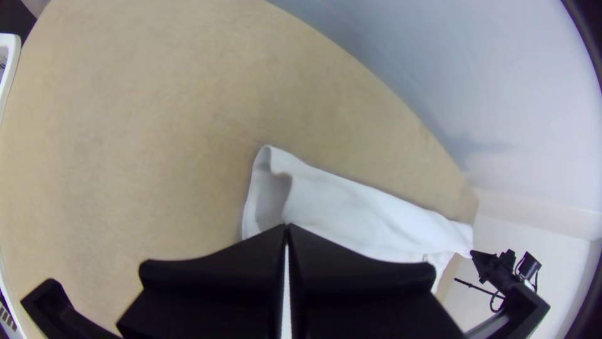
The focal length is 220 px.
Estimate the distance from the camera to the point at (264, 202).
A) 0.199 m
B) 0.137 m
A)
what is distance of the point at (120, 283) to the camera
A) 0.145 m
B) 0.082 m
A)
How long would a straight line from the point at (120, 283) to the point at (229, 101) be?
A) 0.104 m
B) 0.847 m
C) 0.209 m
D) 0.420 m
C)
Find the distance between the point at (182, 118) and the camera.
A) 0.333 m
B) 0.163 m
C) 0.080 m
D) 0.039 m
B)
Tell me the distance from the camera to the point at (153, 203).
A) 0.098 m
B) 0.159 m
B)
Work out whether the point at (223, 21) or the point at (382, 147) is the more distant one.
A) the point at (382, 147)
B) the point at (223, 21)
A)
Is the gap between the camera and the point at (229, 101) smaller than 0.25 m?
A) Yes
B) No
A)
